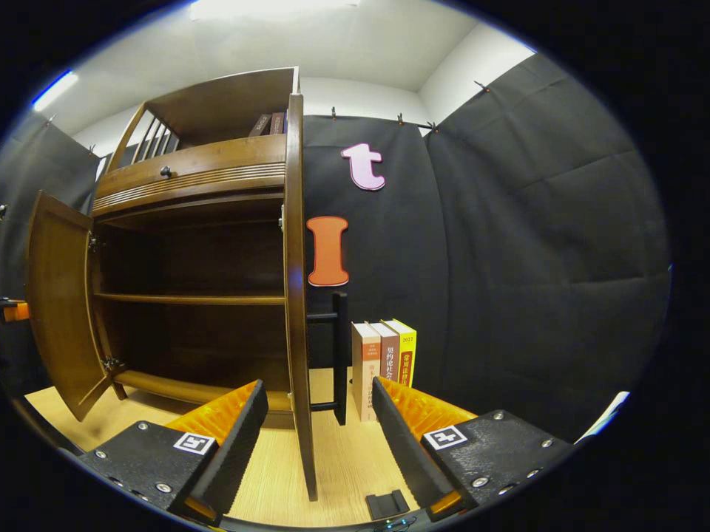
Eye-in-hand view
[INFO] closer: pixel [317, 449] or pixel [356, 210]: pixel [317, 449]
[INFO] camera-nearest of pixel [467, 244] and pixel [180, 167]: pixel [180, 167]
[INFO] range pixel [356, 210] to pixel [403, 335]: 26.5 in
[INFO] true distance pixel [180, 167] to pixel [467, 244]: 42.0 in
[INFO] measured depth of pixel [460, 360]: 36.4 in
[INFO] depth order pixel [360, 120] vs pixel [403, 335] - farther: pixel [360, 120]
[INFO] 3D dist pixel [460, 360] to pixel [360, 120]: 56.6 in
